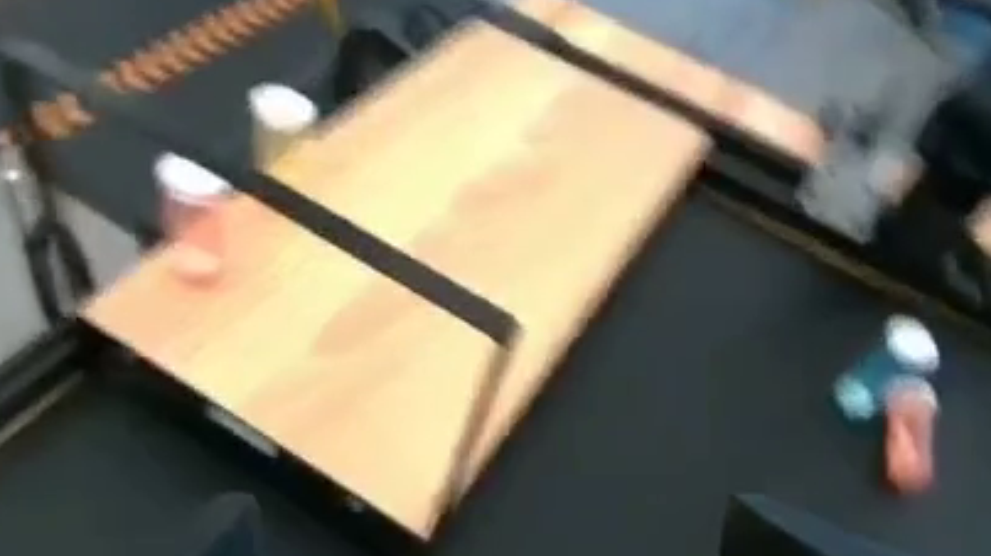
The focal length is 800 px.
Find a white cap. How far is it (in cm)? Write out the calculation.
Position in the image: (281, 107)
Edges: (249, 108), (315, 108)
Apparent size = 315 - 249 = 66 px
Real size ≈ 3.3 cm
Depth = focal length × real size / apparent size = 800 × 3.3 / 66 = 40.0 cm
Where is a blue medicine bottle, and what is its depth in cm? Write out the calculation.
Position in the image: (906, 357)
Edges: (843, 413), (926, 329)
Apparent size = √((926 - 843)² + (413 - 329)²) = 118 px
Real size ≈ 6.7 cm
Depth = focal length × real size / apparent size = 800 × 6.7 / 118 = 45.4 cm
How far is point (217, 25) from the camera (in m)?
2.098
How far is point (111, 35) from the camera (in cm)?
198.9
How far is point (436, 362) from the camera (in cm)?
39.4
